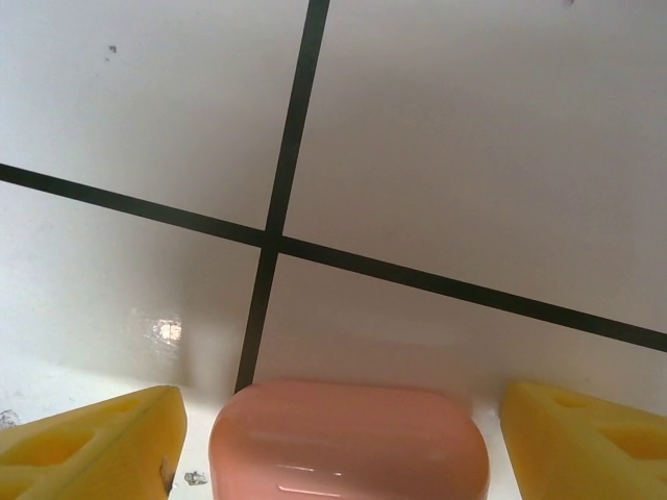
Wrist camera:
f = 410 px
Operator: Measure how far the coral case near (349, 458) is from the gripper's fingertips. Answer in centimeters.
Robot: 1.3 centimeters.
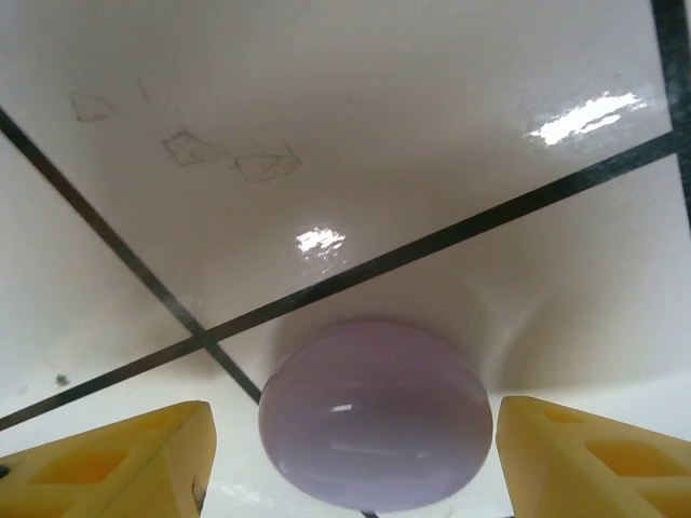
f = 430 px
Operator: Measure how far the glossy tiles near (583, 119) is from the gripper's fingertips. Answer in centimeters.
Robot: 7.2 centimeters.
